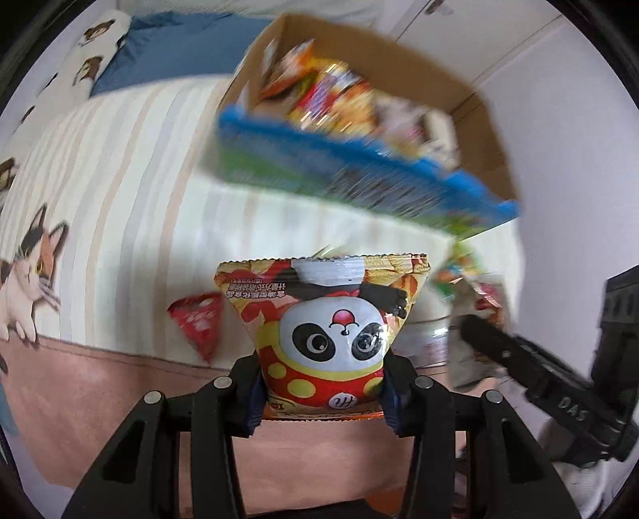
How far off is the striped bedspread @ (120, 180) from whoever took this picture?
about 0.201 m

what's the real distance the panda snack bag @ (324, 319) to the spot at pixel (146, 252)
about 0.226 m

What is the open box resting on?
a striped bedspread

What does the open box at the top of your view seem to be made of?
cardboard

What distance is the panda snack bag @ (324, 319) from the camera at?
about 0.085 m

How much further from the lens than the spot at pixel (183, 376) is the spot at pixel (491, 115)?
about 0.065 m

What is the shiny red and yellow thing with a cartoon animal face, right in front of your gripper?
a snack packet

